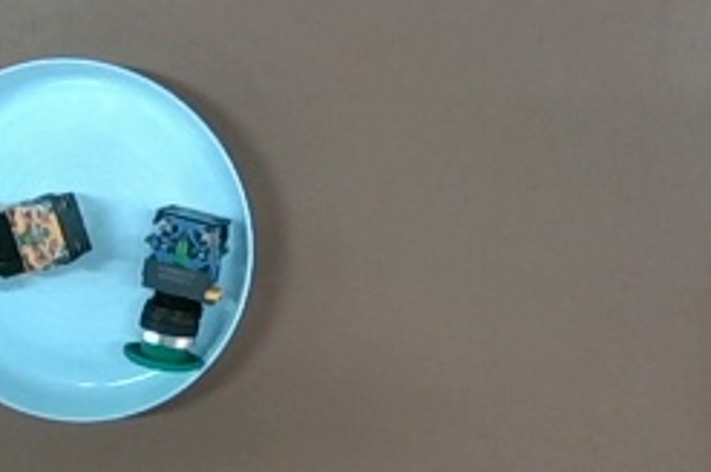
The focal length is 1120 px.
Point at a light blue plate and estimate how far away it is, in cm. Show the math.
Location: (93, 130)
Edges: (73, 61), (73, 421)
Size in the image = 421 − 61 = 360 px
Physical size ≈ 18.4 cm
Distance from the camera = focal length × physical size / size in the image = 1120 × 18.4 / 360 = 57.2 cm
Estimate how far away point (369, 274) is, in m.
0.569
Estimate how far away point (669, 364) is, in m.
0.563
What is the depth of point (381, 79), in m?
0.557
